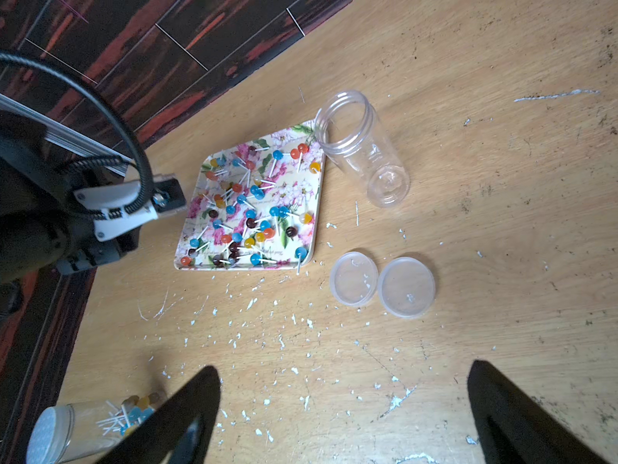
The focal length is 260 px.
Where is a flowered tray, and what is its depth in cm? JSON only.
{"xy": [282, 182], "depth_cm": 39.6}
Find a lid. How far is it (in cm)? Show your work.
Location: (406, 279)
Opposite edges: (383, 269), (429, 306)
Size in the image = √((429 - 383)² + (306 - 269)²) = 59 px
True size ≈ 5.6 cm
Distance = focal length · true size / size in the image = 260 · 5.6 / 59 = 24.7 cm
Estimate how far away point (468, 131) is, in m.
0.28
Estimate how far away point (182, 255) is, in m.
0.46
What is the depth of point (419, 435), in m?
0.22
